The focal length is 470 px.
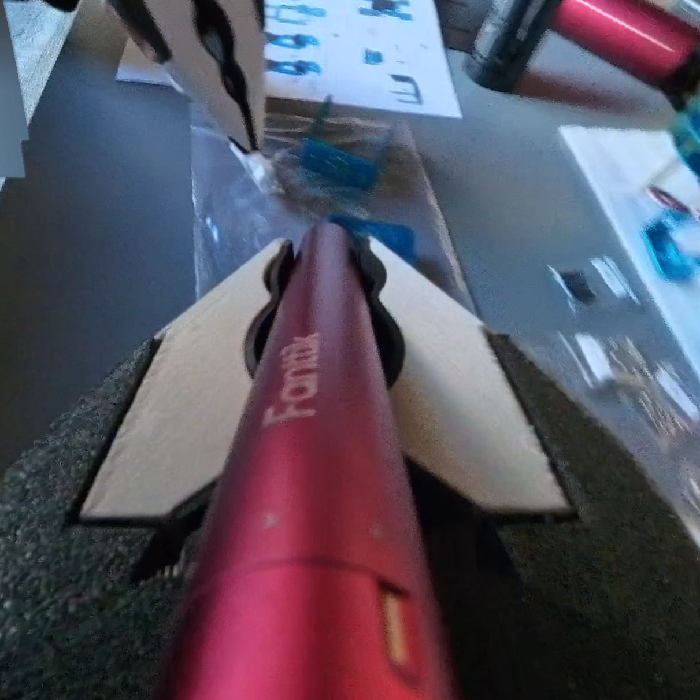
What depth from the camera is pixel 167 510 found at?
0.215 ft

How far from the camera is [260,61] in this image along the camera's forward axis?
9.71 inches

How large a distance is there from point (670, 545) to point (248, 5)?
29.1 cm

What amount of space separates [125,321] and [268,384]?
0.21m

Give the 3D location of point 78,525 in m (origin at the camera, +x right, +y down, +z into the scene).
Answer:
(-0.036, 0.023, 0.064)

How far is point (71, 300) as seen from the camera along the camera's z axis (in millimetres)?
251

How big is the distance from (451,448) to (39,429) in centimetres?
22.2

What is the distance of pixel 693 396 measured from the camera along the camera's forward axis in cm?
31.2

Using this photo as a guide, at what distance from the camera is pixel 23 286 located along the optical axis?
248mm

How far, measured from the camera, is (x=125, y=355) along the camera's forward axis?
24.6 cm

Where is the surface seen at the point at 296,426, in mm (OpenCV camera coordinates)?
(-7, 9, 62)

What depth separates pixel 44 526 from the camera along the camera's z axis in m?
0.06

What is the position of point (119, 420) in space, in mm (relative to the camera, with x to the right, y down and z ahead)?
(-38, 11, 77)

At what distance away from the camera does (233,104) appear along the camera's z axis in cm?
24.4

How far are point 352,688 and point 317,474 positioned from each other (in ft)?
0.06

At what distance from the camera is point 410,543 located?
54mm

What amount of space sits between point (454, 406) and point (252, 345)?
4.0cm

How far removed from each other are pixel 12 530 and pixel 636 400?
323mm
